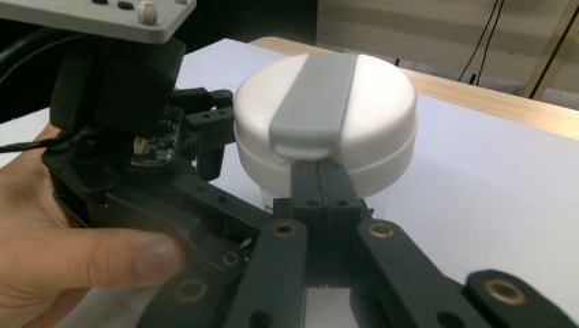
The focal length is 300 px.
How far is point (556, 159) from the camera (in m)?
0.249
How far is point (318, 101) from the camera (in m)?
0.100
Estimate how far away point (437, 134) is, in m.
0.284
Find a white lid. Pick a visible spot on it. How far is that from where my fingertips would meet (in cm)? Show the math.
Where the fingertips would meet: pixel (312, 181), depth ≈ 11.2 cm
White lid: pixel (370, 146), depth ≈ 9.1 cm
Ahead = object depth − fingertip depth = 9.1 − 11.2 = -2.1 cm
Right of the fingertips ≈ 1.6 cm
Down from the fingertips ≈ -1.2 cm
Distance = √(ahead² + right² + down²) = √((-2.1)² + 1.6² + (-1.2)²) = 2.9 cm
